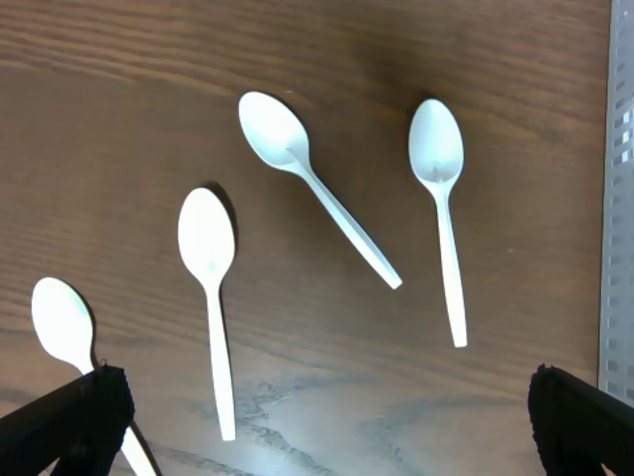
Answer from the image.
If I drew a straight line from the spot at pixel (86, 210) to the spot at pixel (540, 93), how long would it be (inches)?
13.4

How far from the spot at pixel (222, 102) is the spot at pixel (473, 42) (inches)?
7.6

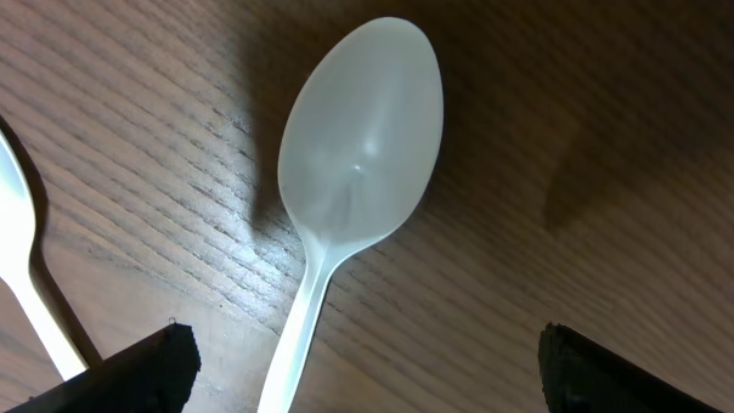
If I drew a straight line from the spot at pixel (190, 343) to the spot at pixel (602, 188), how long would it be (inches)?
4.6

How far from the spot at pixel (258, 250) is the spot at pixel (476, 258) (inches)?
2.7

